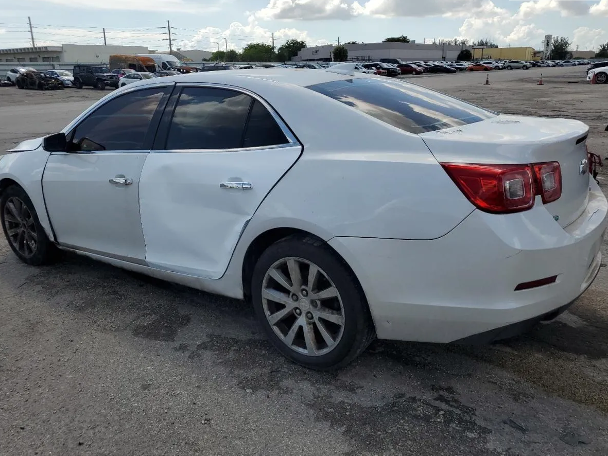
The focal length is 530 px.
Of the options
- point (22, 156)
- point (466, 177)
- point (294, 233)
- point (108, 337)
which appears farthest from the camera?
point (22, 156)

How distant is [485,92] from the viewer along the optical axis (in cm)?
2809

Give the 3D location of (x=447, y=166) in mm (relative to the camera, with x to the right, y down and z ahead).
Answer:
(661, -284, 2459)

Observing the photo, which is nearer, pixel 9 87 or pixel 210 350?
pixel 210 350

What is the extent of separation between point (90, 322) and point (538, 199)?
2.97m

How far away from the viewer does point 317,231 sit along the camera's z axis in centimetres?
272

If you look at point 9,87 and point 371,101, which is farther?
point 9,87

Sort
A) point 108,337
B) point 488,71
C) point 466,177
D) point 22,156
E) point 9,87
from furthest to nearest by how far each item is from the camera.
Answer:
point 488,71, point 9,87, point 22,156, point 108,337, point 466,177

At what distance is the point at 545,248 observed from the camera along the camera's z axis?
2410 mm

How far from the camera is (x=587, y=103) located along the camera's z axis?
64.0 ft

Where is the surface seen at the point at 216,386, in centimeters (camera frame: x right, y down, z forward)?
(-48, 87, 292)

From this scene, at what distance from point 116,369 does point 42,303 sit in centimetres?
132

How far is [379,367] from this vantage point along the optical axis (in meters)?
3.06

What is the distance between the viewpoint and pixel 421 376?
117 inches

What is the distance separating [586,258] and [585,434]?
0.82 meters

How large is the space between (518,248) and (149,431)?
75.7 inches

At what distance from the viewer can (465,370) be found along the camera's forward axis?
3.01 meters

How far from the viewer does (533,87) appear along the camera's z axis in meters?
32.2

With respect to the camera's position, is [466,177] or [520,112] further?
[520,112]

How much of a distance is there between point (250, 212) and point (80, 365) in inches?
54.4

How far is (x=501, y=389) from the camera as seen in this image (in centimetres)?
281

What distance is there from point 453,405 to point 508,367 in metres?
0.52

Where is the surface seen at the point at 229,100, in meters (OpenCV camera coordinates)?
(-0.47, -0.81, 3.35)
